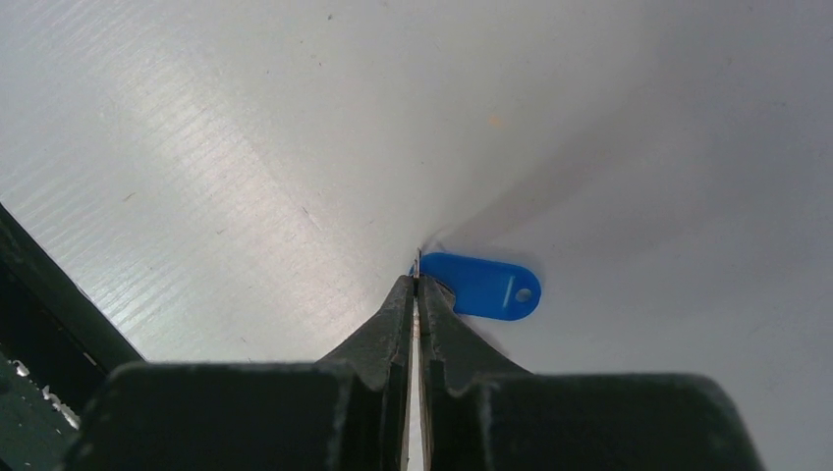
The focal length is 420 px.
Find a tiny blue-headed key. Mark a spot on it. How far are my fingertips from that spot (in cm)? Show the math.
Where the fingertips would meet: at (414, 284), depth ≈ 14.9 cm
Tiny blue-headed key: at (495, 288), depth ≈ 15.3 cm
Ahead = object depth − fingertip depth = 15.3 − 14.9 = 0.4 cm
Right of the fingertips ≈ 2.9 cm
Down from the fingertips ≈ 0.2 cm
Straight-line distance = √(ahead² + right² + down²) = √(0.4² + 2.9² + 0.2²) = 2.9 cm
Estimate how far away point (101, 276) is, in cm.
15.7
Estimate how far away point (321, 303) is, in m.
0.158
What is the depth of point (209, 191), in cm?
14.8
